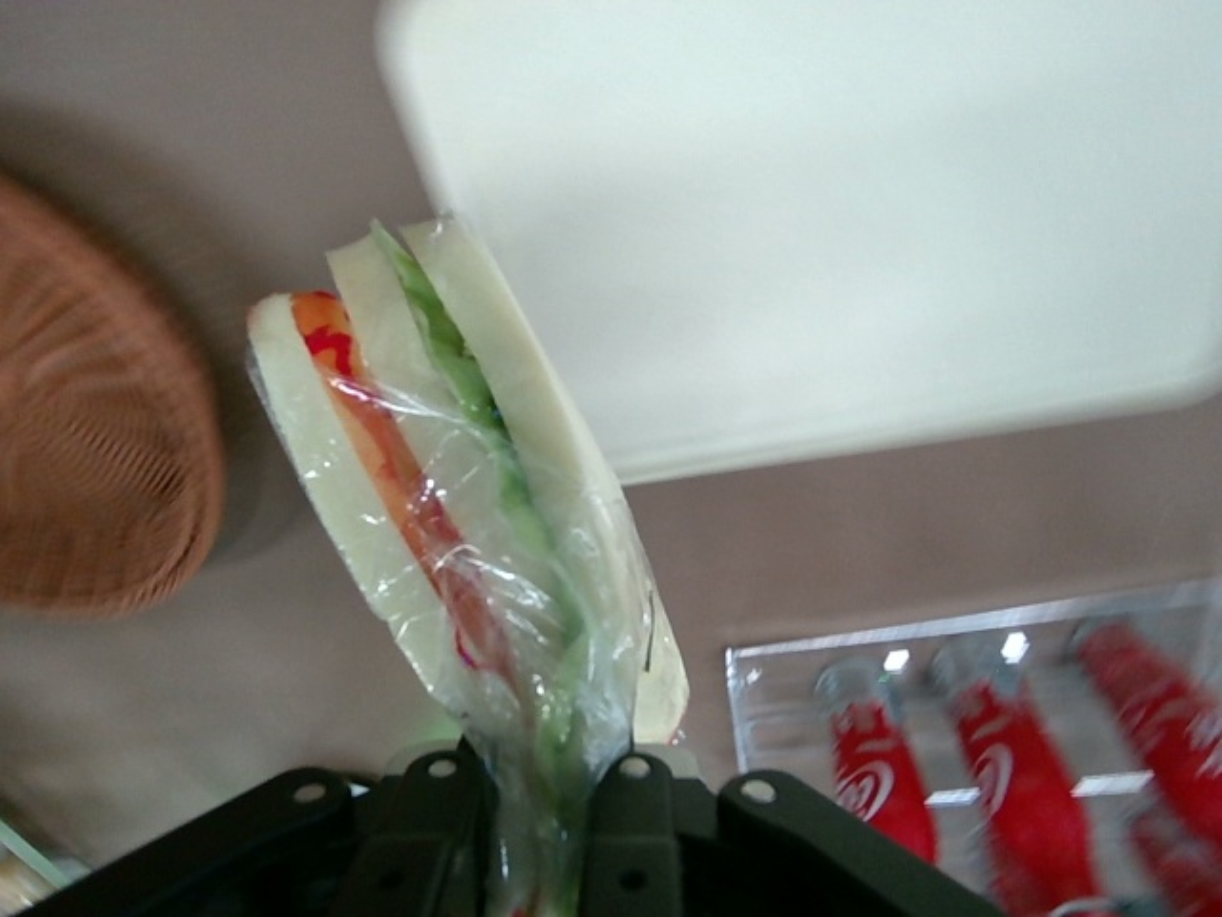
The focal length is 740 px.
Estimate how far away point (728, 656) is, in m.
0.519
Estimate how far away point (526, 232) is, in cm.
37.1
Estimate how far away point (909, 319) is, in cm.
38.1
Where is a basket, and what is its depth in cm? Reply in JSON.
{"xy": [96, 409], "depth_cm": 43.0}
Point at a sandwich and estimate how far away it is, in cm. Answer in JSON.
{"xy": [449, 480], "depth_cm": 11.7}
